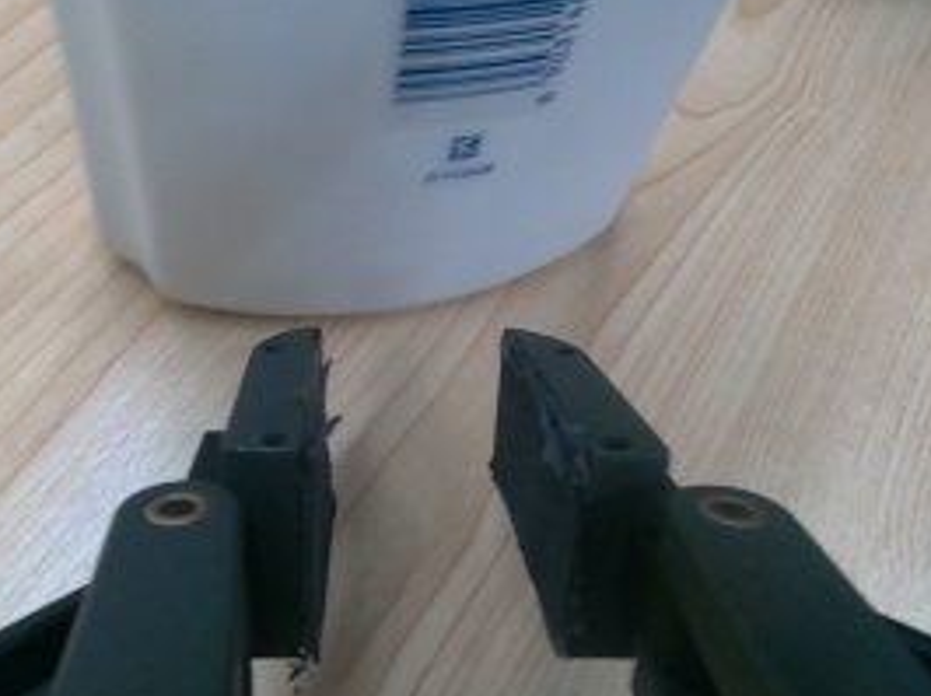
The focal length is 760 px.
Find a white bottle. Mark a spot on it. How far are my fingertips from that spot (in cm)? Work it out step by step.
Where the fingertips would meet: pixel (432, 419), depth ≈ 11.2 cm
White bottle: pixel (365, 145), depth ≈ 10.2 cm
Ahead = object depth - fingertip depth = 10.2 - 11.2 = -1.0 cm
Right of the fingertips ≈ -1.0 cm
Down from the fingertips ≈ -3.7 cm
Straight-line distance = √(ahead² + right² + down²) = √((-1.0)² + (-1.0)² + (-3.7)²) = 4.0 cm
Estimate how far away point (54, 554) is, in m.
0.119
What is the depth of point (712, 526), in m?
0.070
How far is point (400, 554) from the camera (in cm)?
12.4
